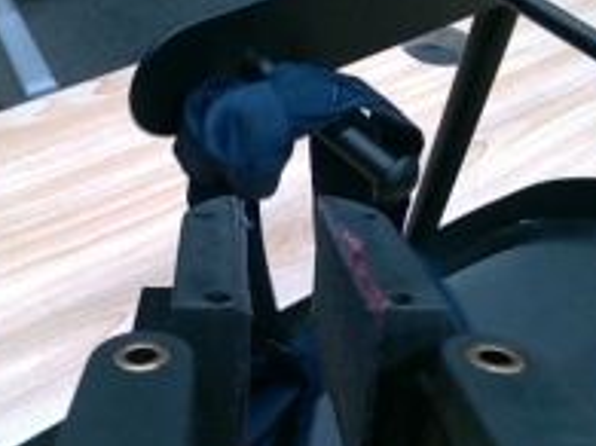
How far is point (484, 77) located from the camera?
210 millimetres

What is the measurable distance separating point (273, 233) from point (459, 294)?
95mm

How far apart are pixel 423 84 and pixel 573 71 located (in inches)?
3.94

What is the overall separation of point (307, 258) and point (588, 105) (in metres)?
0.215

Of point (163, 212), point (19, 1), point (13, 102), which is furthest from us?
point (19, 1)

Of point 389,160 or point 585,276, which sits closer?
point 389,160

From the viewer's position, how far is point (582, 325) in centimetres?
32.0

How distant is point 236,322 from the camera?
7.5 cm

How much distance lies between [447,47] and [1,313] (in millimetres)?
332

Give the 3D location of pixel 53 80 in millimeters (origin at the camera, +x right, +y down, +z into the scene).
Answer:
(-525, -305, 1368)

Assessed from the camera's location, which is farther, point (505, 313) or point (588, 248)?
point (588, 248)

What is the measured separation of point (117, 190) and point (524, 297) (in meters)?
0.213

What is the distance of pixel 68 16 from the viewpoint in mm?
1553

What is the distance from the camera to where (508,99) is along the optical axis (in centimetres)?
43.0

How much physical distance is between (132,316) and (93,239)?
5.3 cm

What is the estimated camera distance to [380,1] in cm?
14.2

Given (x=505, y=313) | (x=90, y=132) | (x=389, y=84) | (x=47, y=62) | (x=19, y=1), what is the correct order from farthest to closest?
(x=19, y=1), (x=47, y=62), (x=389, y=84), (x=90, y=132), (x=505, y=313)

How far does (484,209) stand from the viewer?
1.069 feet

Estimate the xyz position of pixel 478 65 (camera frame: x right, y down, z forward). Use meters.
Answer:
(0.053, -0.047, 0.207)

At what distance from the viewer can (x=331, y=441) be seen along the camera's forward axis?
272 mm

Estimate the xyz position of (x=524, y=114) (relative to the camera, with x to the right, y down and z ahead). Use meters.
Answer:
(0.135, -0.066, 0.421)

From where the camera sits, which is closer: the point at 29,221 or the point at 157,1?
the point at 29,221

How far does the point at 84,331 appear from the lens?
0.298 meters
